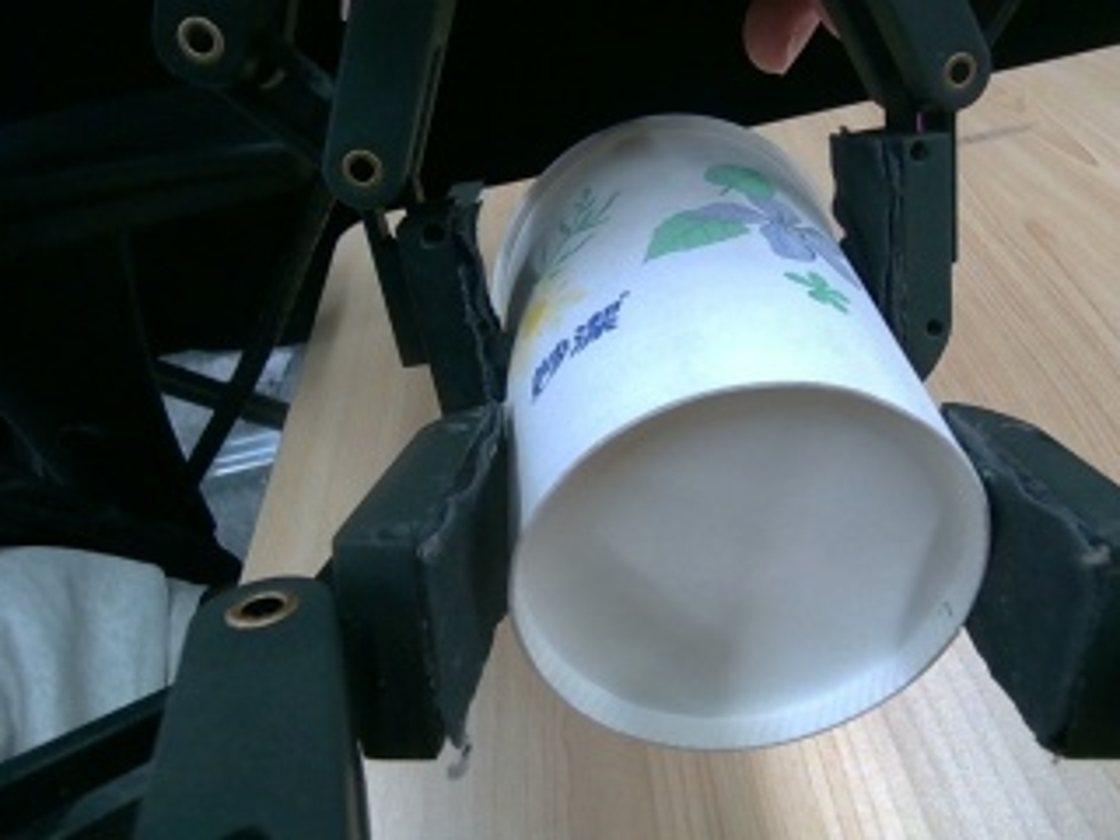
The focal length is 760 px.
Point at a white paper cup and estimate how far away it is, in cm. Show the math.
Location: (750, 505)
Edges: (515, 547), (887, 331)
Size in the image = sqrt((887 - 515)^2 + (547 - 331)^2) = 430 px
Physical size ≈ 4.6 cm
Distance = focal length * physical size / size in the image = 760 * 4.6 / 430 = 8.1 cm
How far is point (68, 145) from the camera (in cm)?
29.5
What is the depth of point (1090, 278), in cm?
31.8
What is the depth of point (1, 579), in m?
0.280
